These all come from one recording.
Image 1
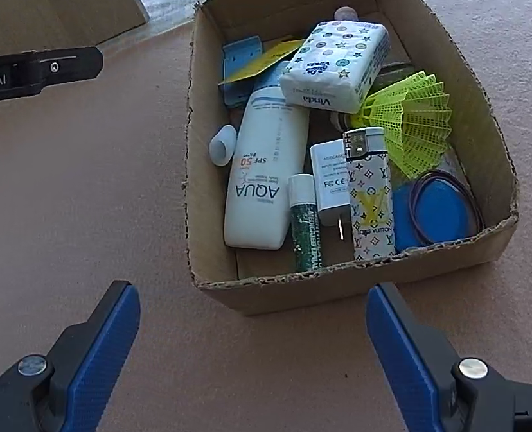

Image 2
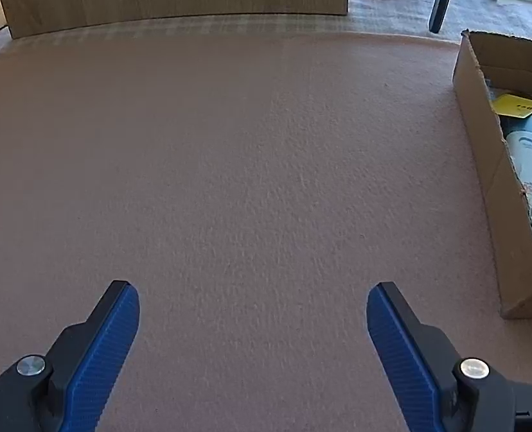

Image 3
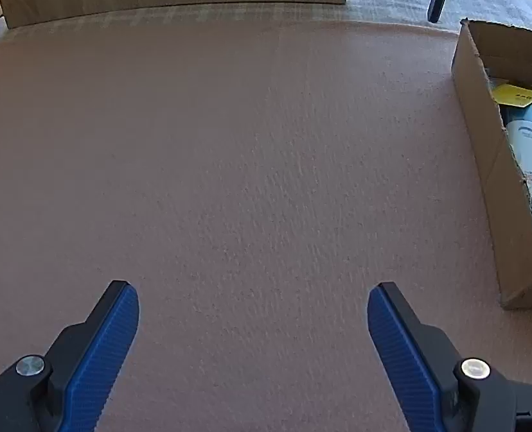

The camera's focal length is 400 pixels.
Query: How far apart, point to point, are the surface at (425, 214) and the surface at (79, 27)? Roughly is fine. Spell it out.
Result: fifty-one centimetres
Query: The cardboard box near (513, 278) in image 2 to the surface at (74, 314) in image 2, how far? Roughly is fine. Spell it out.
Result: thirty-one centimetres
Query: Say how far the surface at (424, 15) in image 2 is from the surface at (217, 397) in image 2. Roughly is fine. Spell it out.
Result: fifty centimetres
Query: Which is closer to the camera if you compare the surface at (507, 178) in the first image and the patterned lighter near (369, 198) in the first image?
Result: the surface at (507, 178) in the first image
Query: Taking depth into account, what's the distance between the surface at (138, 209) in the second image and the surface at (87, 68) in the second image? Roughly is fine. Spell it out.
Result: twenty-five centimetres
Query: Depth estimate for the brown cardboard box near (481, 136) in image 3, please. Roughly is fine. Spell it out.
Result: twenty-eight centimetres
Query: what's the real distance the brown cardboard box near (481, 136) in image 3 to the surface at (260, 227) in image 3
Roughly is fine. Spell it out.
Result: nineteen centimetres
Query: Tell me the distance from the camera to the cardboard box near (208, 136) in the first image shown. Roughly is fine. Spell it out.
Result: twenty-six centimetres
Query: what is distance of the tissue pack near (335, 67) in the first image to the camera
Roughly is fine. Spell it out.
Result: twenty-three centimetres
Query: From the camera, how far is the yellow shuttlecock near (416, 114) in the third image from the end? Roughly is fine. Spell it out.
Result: twenty-two centimetres
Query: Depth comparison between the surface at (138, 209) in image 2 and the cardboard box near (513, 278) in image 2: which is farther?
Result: the surface at (138, 209) in image 2
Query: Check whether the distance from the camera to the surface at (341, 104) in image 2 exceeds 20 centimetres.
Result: yes
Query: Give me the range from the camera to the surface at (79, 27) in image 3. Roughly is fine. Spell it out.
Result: forty-eight centimetres
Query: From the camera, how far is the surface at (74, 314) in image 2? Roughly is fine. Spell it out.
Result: twenty-seven centimetres
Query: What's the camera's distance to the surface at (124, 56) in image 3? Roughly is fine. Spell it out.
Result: forty-two centimetres
